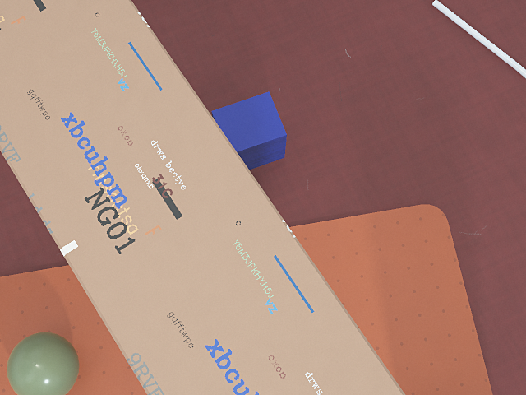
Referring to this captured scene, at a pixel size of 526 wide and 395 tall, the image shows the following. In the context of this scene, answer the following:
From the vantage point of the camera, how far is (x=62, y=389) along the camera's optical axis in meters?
0.448

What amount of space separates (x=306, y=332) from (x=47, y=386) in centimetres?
26.9

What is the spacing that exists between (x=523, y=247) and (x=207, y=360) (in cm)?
34.3

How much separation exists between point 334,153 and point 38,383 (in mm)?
229

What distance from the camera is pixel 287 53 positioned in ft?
1.787

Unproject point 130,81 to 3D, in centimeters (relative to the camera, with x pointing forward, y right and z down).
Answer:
(23.7, -3.9, -3.4)

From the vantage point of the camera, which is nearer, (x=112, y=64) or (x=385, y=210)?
(x=112, y=64)

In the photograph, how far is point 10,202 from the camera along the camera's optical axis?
511 mm

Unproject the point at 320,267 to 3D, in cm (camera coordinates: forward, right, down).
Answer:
(49.8, 3.6, 4.3)

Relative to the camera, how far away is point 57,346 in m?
0.449

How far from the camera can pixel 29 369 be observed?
0.439 meters

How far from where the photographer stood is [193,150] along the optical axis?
0.755 feet

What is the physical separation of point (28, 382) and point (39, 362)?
0.012 m

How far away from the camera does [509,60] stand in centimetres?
54.0

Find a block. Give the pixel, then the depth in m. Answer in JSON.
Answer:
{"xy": [253, 130], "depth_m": 0.485}

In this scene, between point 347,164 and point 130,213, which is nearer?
point 130,213

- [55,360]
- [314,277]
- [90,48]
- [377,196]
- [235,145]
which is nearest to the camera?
[314,277]

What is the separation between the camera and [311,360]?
8.37 inches
